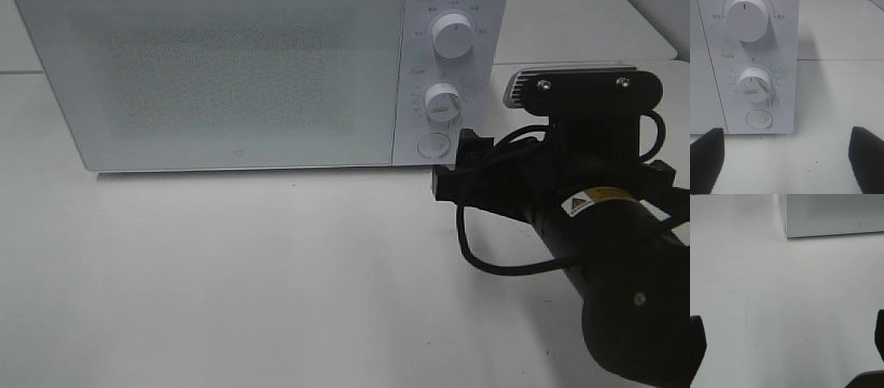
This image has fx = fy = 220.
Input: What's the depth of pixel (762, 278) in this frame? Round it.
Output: From the lens, pixel (762, 278) is about 47 cm away.
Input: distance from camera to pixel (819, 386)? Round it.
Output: The photo places pixel (819, 386) at a depth of 34 cm.
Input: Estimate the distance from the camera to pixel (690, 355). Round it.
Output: The estimated depth of pixel (690, 355) from the camera is 11 cm.
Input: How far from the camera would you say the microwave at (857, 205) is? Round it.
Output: The camera sees the microwave at (857, 205) at a depth of 48 cm.
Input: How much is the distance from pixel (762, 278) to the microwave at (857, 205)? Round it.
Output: Measured in 3D, the distance from pixel (762, 278) to the microwave at (857, 205) is 27 cm.
